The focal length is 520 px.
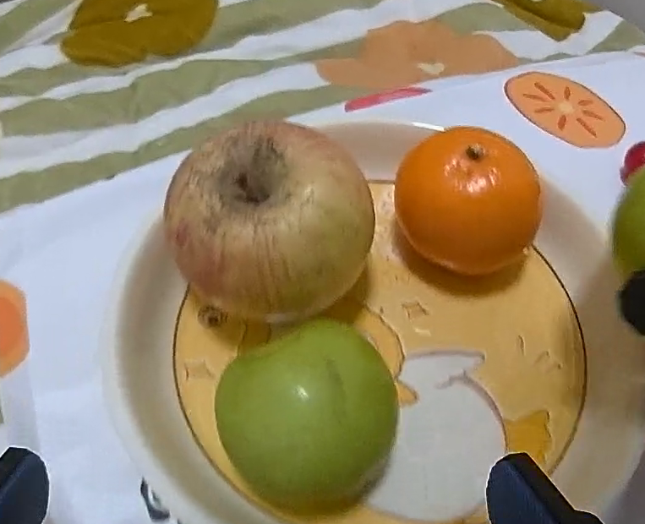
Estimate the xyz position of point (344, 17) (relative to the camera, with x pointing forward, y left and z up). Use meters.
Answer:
(0.706, -0.039, 0.359)

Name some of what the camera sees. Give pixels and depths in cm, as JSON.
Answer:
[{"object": "cream plate", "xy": [139, 414], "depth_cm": 14.7}, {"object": "green apple", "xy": [305, 414], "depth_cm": 13.2}, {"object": "pale red-yellow apple", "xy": [270, 220], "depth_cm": 15.4}]

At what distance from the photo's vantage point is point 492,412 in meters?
0.17

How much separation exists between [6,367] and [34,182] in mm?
434

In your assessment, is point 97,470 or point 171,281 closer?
point 97,470

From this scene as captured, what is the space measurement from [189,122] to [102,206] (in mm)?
372

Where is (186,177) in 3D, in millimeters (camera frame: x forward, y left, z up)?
(167, 44, 29)

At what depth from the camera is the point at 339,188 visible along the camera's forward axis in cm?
16.1

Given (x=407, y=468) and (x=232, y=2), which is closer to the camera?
(x=407, y=468)

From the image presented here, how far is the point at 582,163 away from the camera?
271 mm

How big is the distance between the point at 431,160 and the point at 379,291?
0.06 metres

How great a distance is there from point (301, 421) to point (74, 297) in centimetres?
13.3

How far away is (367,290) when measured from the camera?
20.6cm

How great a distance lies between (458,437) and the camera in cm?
16.8

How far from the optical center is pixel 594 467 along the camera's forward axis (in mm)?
139

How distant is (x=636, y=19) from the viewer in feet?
2.92

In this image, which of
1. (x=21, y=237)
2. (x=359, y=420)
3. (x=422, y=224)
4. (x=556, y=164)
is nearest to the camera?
(x=359, y=420)

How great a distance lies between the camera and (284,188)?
0.521 ft
